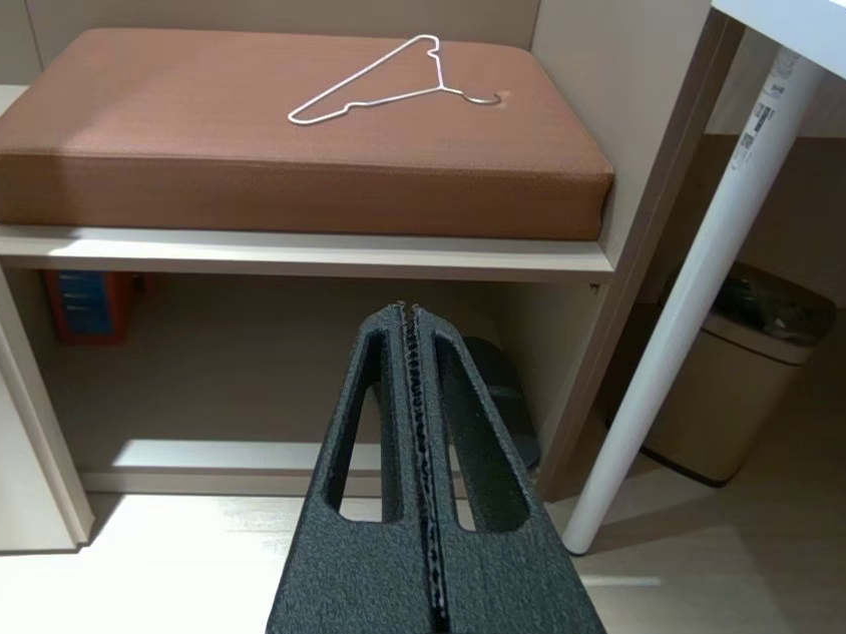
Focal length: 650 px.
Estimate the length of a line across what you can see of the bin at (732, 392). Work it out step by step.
Physical size ≈ 33.7 cm
Edge pixels: (690, 477), (789, 282)
Size in the image = sqrt((789 - 690)^2 + (477 - 282)^2) = 219 px
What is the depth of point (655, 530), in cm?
97.2
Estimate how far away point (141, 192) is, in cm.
71.4
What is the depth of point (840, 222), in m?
1.284
